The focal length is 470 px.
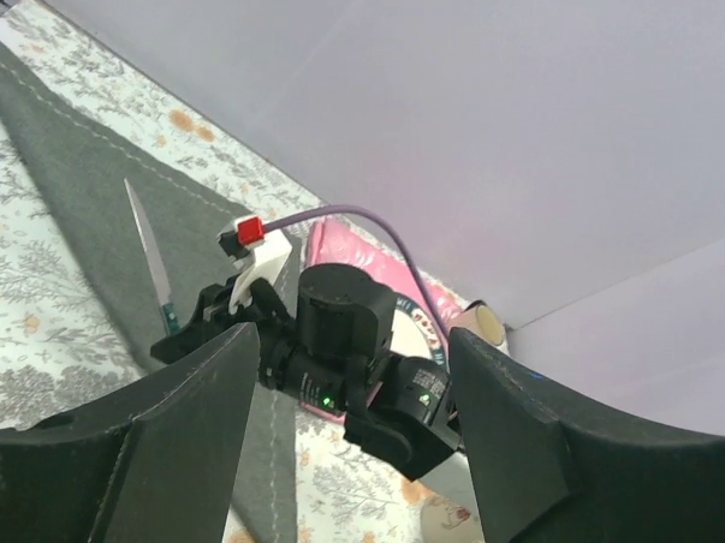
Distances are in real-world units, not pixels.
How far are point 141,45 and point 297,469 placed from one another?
643mm

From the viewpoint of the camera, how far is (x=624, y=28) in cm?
65.9

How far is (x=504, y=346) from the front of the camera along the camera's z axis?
1.147 metres

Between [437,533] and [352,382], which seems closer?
[352,382]

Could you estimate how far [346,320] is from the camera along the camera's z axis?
334mm

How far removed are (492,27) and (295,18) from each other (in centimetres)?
27.7

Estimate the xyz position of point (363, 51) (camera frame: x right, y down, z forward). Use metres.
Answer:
(0.001, -0.323, 0.694)

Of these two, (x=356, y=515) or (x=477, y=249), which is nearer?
(x=356, y=515)

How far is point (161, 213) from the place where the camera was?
1.985 feet

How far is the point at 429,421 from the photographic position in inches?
13.20

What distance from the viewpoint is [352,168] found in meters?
0.854

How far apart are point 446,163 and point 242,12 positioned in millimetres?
403

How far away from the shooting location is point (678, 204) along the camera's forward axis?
2.924 feet

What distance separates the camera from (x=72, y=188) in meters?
0.533

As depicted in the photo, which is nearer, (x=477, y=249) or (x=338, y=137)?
(x=338, y=137)

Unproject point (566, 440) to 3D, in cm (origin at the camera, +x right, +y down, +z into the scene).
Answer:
(3.0, 2.5, 6.8)

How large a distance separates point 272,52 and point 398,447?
0.603m

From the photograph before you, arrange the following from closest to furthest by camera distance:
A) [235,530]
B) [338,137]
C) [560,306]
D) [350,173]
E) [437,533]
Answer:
1. [235,530]
2. [437,533]
3. [338,137]
4. [350,173]
5. [560,306]

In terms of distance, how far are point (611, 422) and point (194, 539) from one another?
0.273 ft

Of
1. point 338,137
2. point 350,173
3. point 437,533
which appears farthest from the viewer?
point 350,173

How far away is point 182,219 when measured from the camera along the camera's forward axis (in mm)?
625

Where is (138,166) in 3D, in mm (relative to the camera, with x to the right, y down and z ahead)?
(-294, -138, 615)
